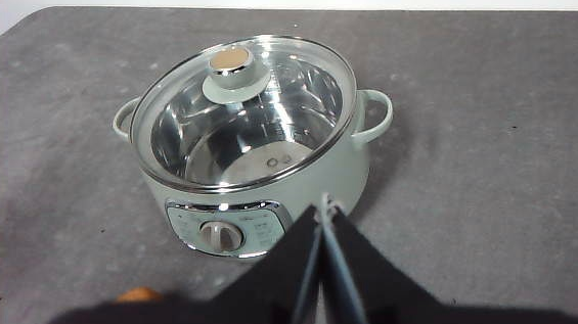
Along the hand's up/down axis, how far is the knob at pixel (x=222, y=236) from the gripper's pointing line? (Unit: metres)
down: 0.176m
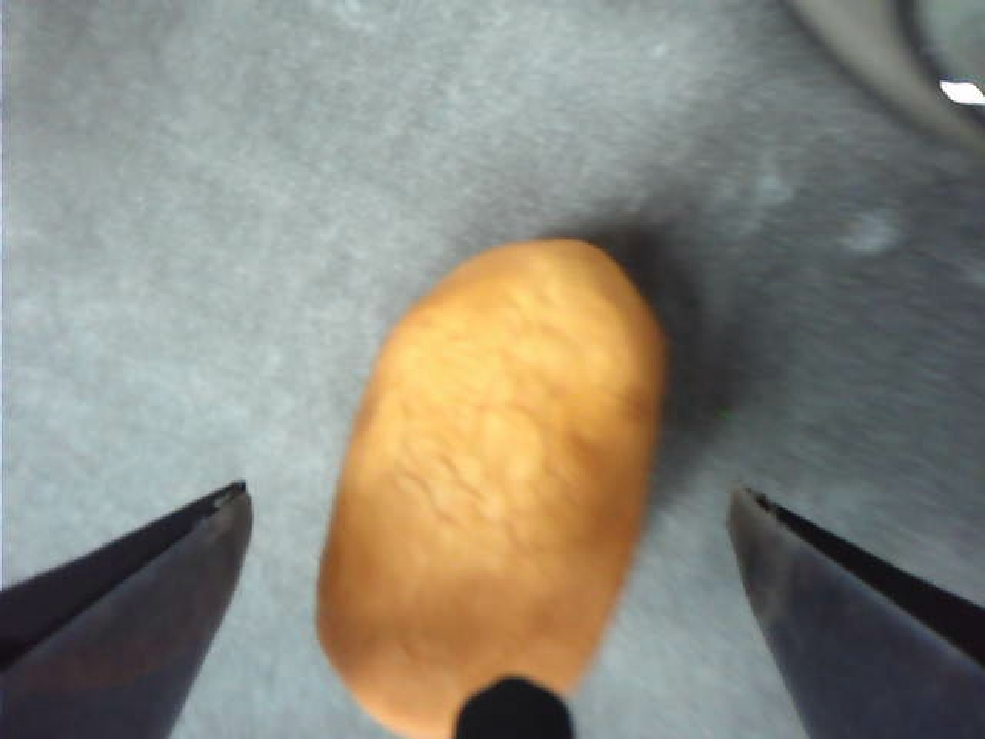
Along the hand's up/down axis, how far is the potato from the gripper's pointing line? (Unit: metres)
up: 0.014m
